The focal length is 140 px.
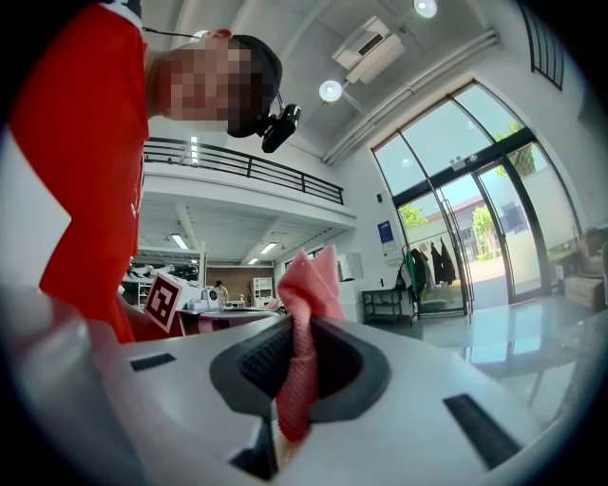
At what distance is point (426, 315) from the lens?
2258 millimetres

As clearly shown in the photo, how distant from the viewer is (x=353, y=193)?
151.76 inches

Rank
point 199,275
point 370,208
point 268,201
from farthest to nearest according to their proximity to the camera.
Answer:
point 370,208 > point 268,201 > point 199,275

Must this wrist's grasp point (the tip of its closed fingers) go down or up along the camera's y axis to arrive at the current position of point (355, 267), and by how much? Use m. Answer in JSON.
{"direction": "down", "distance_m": 0.515}

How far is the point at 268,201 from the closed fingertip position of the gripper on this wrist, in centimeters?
252.7

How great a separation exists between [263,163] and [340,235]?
2.841 m

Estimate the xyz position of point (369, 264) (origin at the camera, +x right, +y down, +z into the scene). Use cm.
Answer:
(152.6, 48.6, 328.7)

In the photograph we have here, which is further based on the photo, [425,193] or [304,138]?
[304,138]

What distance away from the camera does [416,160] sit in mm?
2623

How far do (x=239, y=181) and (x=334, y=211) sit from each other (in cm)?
216.1

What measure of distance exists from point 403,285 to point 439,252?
0.929 meters

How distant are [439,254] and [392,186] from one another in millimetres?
2001

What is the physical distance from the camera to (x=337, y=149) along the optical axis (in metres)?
3.908

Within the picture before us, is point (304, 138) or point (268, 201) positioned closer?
point (268, 201)

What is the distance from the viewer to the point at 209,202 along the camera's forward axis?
1949 millimetres

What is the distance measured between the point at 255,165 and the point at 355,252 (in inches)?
125.96

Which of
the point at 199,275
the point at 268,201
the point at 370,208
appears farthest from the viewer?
the point at 370,208

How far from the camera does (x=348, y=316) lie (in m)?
3.117

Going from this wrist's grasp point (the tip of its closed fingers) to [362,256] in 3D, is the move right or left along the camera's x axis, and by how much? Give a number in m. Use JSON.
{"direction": "right", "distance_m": 1.433}

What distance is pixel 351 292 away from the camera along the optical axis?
10.276 feet

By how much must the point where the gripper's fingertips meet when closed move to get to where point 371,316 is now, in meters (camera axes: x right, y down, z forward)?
(1.504, 1.589, 2.784)

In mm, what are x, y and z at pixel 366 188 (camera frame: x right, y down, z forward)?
(1606, -1492, 3517)

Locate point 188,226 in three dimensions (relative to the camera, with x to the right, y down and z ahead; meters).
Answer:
(-2.825, -0.433, 2.882)

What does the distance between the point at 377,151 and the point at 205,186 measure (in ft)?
14.534

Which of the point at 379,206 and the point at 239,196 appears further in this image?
the point at 379,206

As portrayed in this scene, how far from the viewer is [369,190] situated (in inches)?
135.64

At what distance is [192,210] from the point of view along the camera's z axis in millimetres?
2495
